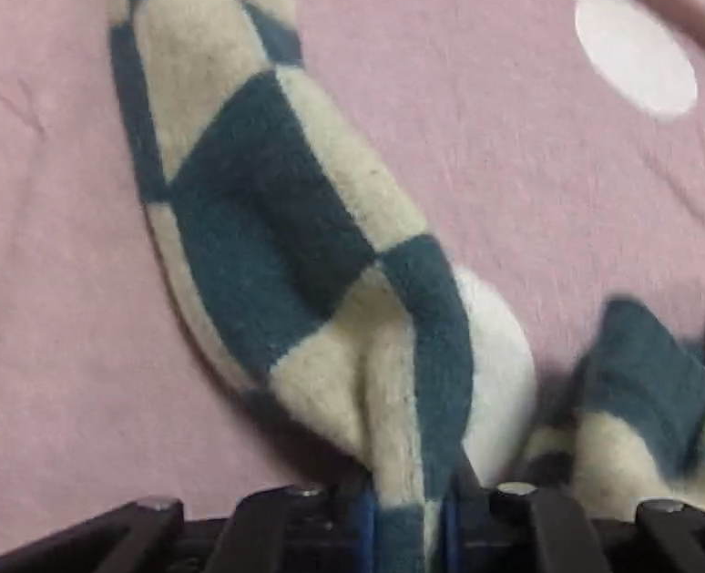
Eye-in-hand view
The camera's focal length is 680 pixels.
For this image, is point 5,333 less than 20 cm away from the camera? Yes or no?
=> yes
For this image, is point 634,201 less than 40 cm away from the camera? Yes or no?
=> yes
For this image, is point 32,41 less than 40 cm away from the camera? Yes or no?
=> yes
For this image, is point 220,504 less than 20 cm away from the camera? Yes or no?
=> yes
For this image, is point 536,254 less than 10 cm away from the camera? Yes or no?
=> no
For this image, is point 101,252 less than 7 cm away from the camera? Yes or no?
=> no
